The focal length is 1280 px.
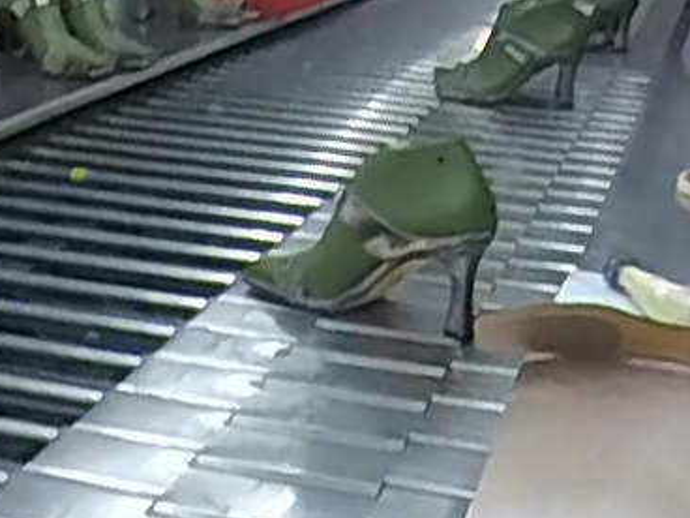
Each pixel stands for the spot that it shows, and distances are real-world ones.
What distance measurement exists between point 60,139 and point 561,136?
2.471ft

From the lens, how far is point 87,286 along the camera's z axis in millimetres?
1140

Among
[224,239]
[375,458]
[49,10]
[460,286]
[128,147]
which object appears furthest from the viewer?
[49,10]

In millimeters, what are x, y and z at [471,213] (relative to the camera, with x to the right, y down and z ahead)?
(103, -37, 1039)

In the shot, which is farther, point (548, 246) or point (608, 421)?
point (548, 246)

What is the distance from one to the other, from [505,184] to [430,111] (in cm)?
18.1

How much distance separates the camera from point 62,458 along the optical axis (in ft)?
2.784

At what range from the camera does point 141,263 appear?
1.203 meters

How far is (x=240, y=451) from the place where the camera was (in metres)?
0.859

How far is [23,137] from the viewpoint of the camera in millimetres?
1573

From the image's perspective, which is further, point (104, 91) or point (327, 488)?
point (104, 91)

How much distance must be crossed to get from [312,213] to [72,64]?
1.914 ft

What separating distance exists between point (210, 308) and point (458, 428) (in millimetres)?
287

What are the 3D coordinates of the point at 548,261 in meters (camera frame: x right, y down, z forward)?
(0.198, 0.003, 1.237)

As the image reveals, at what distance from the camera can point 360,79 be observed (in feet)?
7.611

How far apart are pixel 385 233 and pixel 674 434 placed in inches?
12.58

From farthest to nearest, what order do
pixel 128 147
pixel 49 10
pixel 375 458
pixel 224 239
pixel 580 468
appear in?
pixel 49 10, pixel 128 147, pixel 224 239, pixel 375 458, pixel 580 468

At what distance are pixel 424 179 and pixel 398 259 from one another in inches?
3.10

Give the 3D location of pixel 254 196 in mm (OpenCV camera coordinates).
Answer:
(-104, -72, 1477)

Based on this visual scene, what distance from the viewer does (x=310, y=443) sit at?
2.858 feet

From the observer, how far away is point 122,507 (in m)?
0.783

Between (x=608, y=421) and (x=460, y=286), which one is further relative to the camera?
(x=460, y=286)

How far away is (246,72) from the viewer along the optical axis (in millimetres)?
2152
